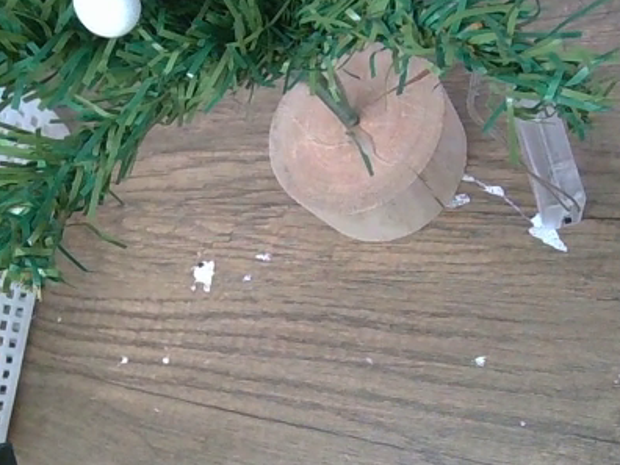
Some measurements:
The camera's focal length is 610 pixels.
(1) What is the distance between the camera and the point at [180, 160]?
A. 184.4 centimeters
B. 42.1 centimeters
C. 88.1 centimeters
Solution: B. 42.1 centimeters
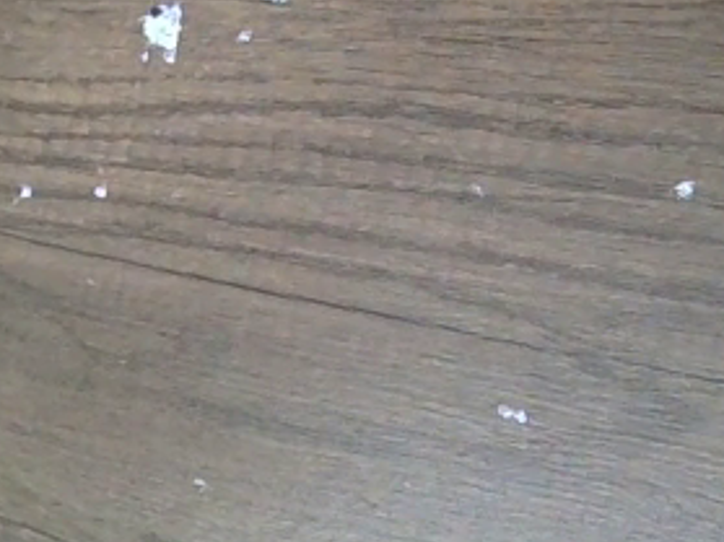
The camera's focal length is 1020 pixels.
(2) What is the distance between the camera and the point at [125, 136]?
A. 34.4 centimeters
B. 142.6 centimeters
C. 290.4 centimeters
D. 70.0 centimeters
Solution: A. 34.4 centimeters
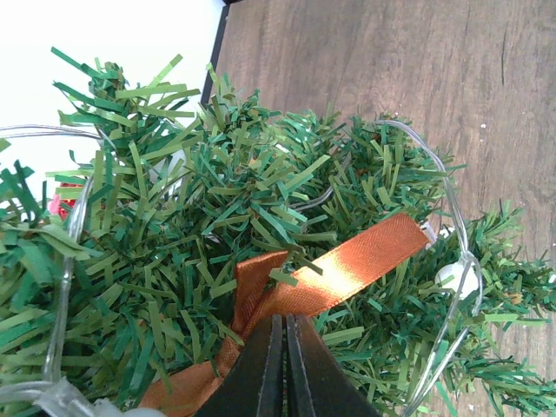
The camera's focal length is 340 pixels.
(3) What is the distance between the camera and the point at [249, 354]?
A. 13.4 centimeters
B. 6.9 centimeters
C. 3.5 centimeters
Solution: B. 6.9 centimeters
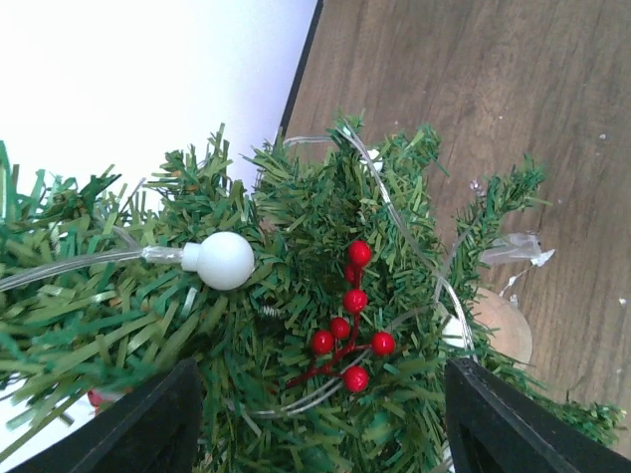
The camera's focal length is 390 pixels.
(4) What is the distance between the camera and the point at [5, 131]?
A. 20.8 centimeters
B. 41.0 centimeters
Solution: B. 41.0 centimeters
